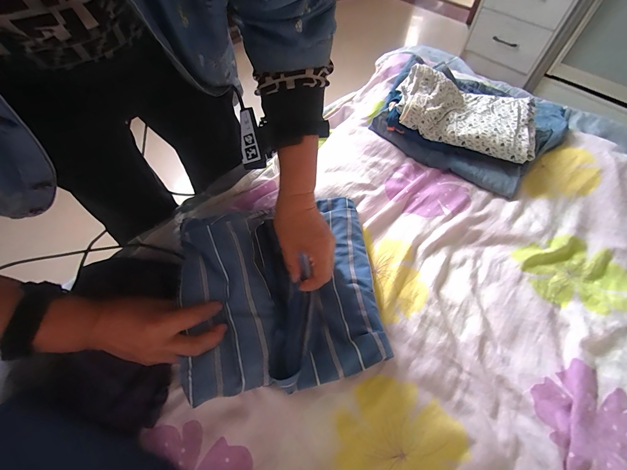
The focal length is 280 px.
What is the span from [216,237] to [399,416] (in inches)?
12.89

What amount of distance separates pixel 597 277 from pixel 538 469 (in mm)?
311

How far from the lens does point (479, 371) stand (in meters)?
0.374

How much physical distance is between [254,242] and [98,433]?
0.283 metres

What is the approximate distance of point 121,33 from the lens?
1.045ft

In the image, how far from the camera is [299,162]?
0.336 metres

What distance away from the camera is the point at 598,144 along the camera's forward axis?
58.4 cm

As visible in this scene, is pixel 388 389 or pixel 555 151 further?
pixel 555 151

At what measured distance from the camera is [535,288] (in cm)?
43.5

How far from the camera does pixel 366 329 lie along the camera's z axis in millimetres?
377

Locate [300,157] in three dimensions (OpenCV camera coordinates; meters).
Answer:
(-0.015, -0.092, 0.336)

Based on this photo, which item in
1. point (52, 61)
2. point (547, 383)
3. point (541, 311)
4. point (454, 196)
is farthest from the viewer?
point (454, 196)

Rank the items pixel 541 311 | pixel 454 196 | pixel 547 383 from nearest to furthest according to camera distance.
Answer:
pixel 547 383, pixel 541 311, pixel 454 196

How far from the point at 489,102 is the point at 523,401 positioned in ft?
1.812

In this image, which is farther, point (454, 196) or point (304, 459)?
point (454, 196)

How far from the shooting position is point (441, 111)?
0.575 metres

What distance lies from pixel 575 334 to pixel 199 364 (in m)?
0.498

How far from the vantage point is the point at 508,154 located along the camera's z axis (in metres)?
0.530

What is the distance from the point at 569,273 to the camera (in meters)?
0.452

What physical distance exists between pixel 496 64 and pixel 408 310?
71.85 inches

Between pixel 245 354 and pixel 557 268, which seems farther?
pixel 557 268

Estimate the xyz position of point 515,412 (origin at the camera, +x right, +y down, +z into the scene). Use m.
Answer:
(0.251, 0.221, 0.352)

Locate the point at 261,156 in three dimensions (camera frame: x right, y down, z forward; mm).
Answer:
(-63, -96, 345)
